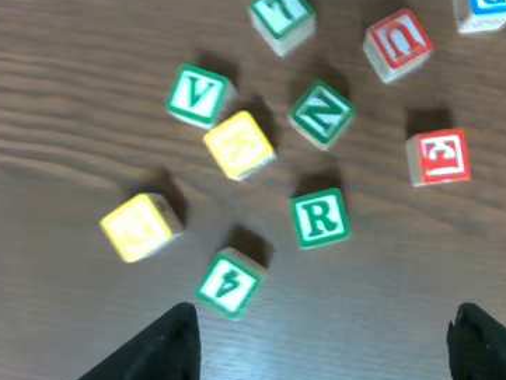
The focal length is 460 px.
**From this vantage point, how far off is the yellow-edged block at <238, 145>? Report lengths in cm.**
26.6cm from the camera.

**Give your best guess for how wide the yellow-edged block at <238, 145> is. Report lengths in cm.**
Close to 3.0cm.

